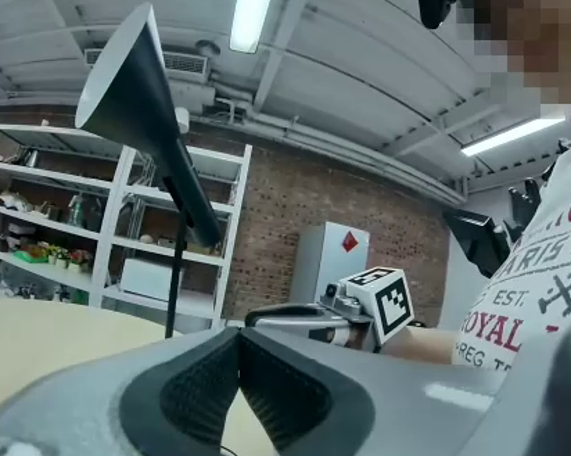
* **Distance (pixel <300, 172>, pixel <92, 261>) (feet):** 8.1
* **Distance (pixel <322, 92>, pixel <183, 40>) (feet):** 4.7
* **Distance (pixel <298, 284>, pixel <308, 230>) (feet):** 1.8
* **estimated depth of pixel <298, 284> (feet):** 6.9
